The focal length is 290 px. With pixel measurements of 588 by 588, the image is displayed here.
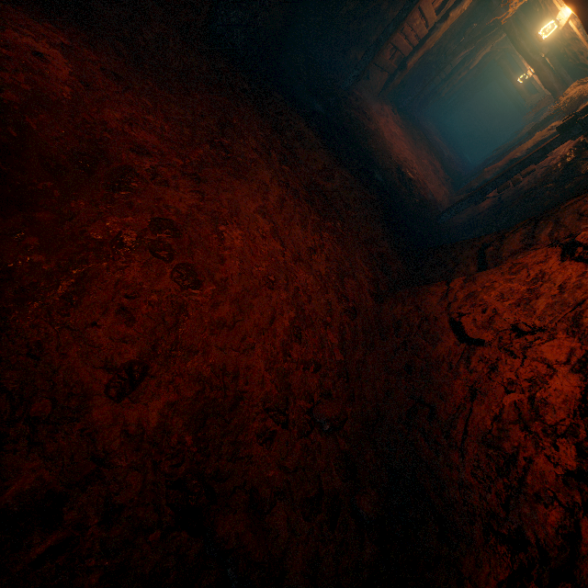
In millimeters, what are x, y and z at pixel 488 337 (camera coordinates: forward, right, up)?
(2568, 1698, -381)

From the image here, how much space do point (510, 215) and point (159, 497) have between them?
760 centimetres

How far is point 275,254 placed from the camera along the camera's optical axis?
2887 millimetres

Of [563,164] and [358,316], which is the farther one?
[563,164]

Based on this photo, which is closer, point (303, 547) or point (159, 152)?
point (303, 547)

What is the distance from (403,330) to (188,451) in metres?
2.42

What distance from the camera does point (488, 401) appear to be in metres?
2.17

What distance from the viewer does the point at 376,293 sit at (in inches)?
145

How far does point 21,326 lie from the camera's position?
4.65 feet

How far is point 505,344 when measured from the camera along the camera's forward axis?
7.95 ft

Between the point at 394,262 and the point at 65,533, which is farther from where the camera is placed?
the point at 394,262

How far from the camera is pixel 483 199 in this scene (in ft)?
23.4

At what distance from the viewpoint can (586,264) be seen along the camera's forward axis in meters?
2.39

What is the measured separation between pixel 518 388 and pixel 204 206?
2.79m

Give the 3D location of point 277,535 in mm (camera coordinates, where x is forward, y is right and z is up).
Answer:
(1745, -95, -1432)

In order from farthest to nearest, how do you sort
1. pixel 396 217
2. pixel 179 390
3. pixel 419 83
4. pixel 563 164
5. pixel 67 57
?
pixel 419 83 → pixel 563 164 → pixel 396 217 → pixel 67 57 → pixel 179 390

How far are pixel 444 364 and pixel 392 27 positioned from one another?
25.4 ft

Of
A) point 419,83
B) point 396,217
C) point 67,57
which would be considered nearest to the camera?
point 67,57

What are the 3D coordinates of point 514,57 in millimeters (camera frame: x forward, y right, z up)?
(14133, 10622, 11372)

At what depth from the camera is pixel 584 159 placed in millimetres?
5215

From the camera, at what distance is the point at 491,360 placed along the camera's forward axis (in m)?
2.42

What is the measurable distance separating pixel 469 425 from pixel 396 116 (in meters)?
11.5

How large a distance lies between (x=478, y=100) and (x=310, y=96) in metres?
27.5
